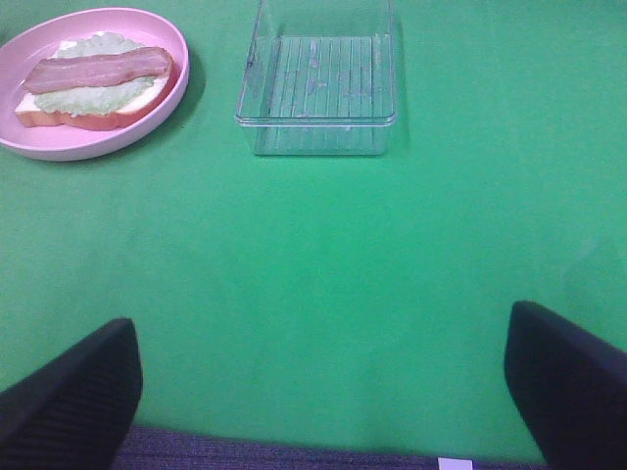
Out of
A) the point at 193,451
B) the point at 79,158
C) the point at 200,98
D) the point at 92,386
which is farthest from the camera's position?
the point at 200,98

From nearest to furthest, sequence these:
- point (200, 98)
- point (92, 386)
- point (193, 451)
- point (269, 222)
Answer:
1. point (92, 386)
2. point (193, 451)
3. point (269, 222)
4. point (200, 98)

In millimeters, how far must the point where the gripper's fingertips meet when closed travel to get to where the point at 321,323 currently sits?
224

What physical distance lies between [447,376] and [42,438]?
0.902 feet

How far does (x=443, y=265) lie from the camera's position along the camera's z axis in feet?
1.178

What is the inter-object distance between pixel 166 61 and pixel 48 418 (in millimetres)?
438

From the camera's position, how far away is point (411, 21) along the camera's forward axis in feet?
1.709

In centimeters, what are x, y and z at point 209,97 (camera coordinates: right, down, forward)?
(-10.1, -11.6, 47.5)

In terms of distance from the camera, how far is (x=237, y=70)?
49.5 cm

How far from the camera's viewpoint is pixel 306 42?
0.517 metres

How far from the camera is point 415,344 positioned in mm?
327

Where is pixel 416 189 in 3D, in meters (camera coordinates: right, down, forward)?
(0.084, -0.023, 0.400)

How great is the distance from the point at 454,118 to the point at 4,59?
17.53 inches

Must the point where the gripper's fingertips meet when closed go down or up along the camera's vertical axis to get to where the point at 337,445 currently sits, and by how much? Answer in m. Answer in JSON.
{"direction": "down", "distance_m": 0.105}

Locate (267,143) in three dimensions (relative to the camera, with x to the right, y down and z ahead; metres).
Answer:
(-0.040, -0.064, 0.426)

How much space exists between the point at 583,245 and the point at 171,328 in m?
0.302

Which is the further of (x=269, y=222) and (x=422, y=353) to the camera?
(x=269, y=222)

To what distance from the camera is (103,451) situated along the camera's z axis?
10.1 centimetres

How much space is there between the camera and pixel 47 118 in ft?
1.486

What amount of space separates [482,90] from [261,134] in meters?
0.210

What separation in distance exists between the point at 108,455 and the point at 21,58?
52.3 centimetres

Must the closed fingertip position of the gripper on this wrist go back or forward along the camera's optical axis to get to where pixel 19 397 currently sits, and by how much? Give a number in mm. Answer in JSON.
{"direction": "back", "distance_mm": 37}

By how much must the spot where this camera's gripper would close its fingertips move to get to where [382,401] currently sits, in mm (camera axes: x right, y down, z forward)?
(43, 84, 188)

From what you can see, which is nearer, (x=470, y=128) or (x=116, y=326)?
(x=116, y=326)

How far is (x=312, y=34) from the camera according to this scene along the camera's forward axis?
1.734 ft

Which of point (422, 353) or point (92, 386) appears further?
point (422, 353)

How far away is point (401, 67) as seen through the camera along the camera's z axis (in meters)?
0.483
